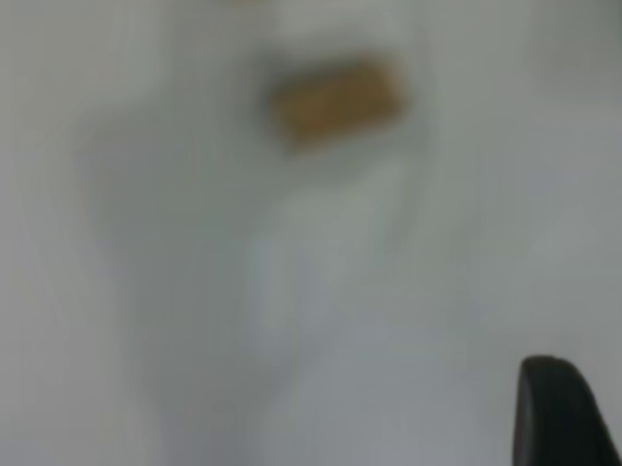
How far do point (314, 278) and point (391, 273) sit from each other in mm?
40

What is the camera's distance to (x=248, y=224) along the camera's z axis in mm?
420

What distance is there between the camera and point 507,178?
420 millimetres

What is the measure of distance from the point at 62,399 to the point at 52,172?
12.0 centimetres

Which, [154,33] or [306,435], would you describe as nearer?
[154,33]

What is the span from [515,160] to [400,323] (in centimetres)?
10.5

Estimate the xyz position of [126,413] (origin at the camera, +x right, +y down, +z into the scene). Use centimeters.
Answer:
(-9.6, 9.5, 44.4)

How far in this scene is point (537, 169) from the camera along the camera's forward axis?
41.9 centimetres

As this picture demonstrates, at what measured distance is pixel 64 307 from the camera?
0.427 meters

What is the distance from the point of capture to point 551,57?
40.6cm

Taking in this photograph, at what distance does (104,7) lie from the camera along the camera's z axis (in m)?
0.391

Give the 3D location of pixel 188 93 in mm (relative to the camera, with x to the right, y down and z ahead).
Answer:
(-58, -67, 402)

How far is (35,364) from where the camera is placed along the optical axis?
17.11 inches

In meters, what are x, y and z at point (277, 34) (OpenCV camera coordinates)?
(-0.016, -0.095, 0.397)

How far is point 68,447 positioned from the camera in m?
0.448

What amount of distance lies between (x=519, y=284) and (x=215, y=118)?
0.591 feet

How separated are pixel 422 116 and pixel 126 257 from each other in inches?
6.44

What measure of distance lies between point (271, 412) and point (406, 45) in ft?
0.674

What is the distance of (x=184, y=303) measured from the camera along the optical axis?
16.90 inches
